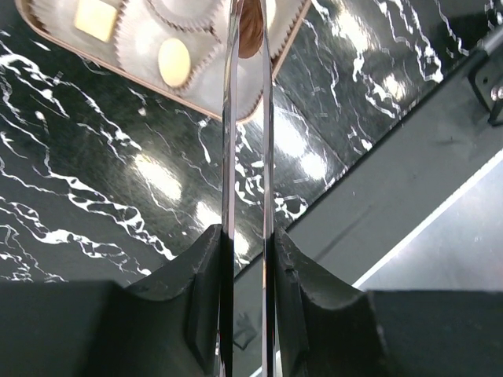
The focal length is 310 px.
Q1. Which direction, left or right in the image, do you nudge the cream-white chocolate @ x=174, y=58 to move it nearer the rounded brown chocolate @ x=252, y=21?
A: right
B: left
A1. A

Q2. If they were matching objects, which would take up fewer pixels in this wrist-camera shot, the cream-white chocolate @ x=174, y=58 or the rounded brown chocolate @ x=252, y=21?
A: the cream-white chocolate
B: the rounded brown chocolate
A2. A

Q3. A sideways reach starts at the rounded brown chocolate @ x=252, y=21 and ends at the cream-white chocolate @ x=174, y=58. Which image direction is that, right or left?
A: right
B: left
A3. B

